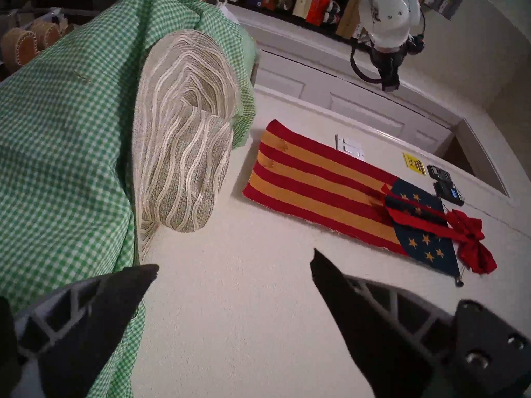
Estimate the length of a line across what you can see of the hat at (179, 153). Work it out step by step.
Physical span: about 26.4 cm
Opposite edges: (169, 228), (197, 31)
Span in the image = sqrt((197 - 169)^2 + (228 - 31)^2) = 199 px
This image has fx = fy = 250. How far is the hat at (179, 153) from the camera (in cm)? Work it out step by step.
Distance = focal length * physical span / span in the image = 250 * 26.4 / 199 = 33.2 cm
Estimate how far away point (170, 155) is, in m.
0.321
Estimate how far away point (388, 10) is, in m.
0.345
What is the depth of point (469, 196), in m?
0.944
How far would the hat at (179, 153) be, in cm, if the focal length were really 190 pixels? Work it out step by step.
Distance = focal length * physical span / span in the image = 190 * 26.4 / 199 = 25.2 cm
